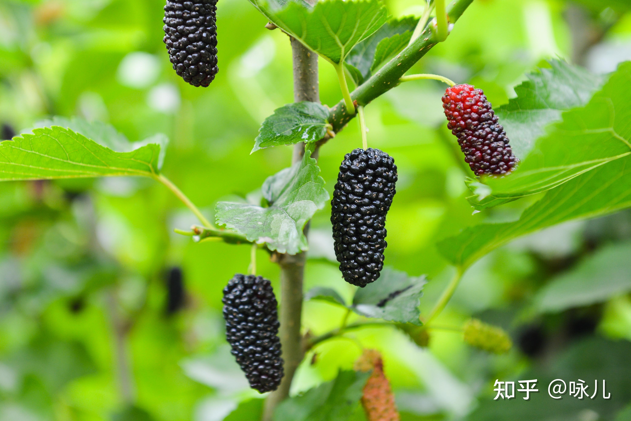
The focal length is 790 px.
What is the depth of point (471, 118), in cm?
18.6
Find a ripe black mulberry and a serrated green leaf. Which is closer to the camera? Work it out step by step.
Ripe black mulberry: at (361, 214), depth ≈ 18.2 cm
Serrated green leaf: at (40, 160), depth ≈ 20.9 cm
Comparison: 18.2 < 20.9
Answer: ripe black mulberry
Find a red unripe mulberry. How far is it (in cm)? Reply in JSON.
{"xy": [477, 130], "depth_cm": 18.5}
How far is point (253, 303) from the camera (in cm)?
20.3
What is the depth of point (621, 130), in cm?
18.4
